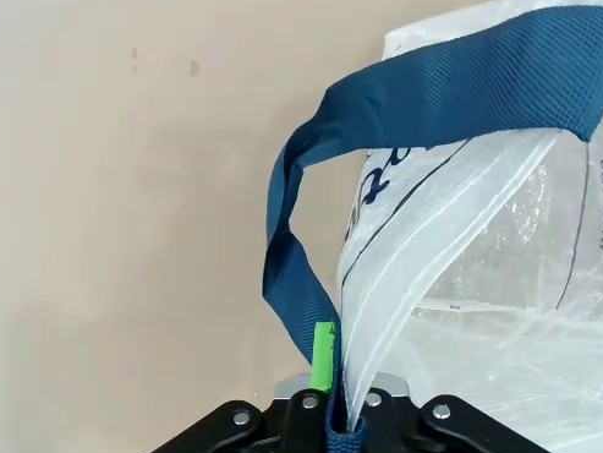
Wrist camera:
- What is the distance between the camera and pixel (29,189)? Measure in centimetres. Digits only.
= 36.7
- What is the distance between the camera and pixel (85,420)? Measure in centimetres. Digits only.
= 39.5
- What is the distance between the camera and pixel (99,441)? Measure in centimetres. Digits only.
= 39.8
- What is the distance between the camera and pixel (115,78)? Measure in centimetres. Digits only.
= 36.0
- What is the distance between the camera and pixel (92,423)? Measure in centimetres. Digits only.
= 39.5
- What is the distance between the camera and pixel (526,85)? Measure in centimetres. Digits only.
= 9.7
